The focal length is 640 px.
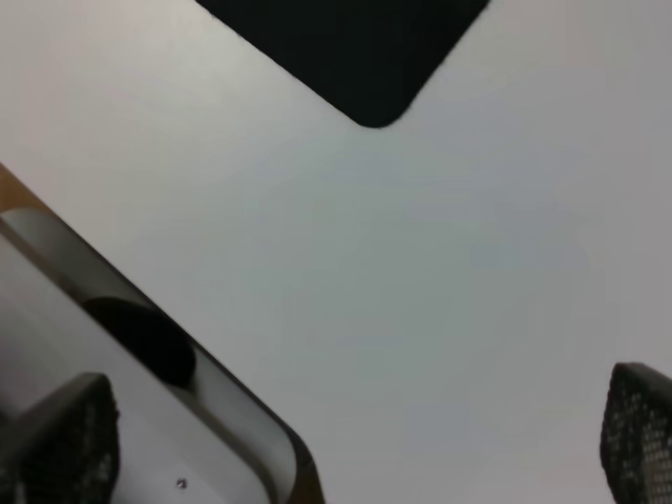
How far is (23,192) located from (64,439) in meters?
0.35

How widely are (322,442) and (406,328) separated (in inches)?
3.37

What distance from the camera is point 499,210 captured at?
0.39 meters

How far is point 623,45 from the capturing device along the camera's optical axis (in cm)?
39.8

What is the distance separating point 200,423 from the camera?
38.2cm

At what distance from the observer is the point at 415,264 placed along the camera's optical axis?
392mm

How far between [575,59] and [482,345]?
0.610 ft

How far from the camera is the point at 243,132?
1.317ft

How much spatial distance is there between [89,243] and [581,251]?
301 mm

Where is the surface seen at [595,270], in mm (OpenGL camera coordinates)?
(156, -11, -390)

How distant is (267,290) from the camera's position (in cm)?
39.5

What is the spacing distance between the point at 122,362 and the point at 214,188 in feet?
0.39

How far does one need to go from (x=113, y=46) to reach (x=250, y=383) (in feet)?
0.75

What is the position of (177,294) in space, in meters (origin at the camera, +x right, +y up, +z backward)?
(-0.099, -0.026, -0.396)

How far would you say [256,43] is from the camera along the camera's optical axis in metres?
0.40

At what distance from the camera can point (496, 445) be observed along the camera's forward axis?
384 mm

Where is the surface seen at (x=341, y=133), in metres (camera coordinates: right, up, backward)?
(0.002, 0.074, -0.400)

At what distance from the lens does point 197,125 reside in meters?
0.40
